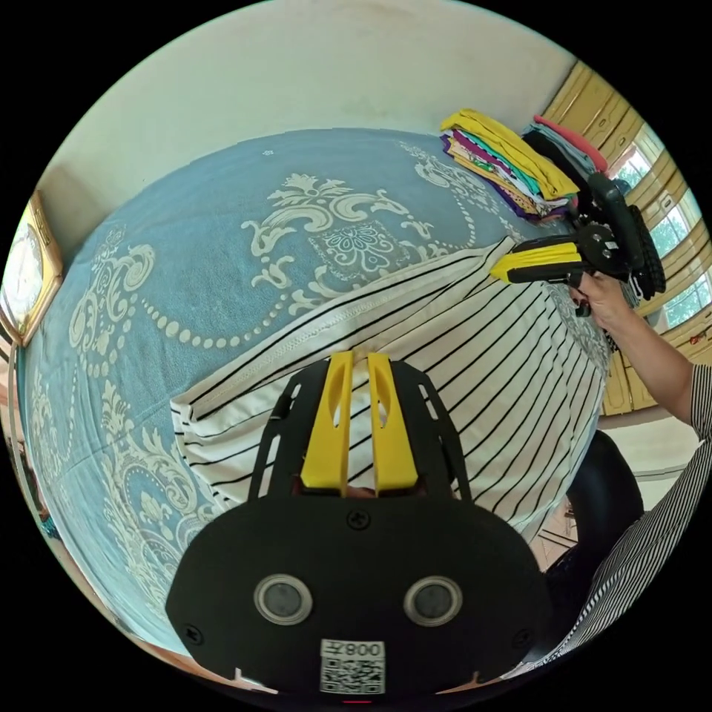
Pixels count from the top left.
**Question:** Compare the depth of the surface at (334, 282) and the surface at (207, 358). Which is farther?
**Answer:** The surface at (334, 282)

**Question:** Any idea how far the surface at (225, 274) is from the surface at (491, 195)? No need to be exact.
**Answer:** 86 centimetres

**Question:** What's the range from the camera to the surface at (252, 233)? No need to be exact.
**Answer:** 30 centimetres

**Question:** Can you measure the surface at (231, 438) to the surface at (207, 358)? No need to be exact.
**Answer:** 12 centimetres

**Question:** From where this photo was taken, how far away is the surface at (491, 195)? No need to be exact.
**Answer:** 51 centimetres

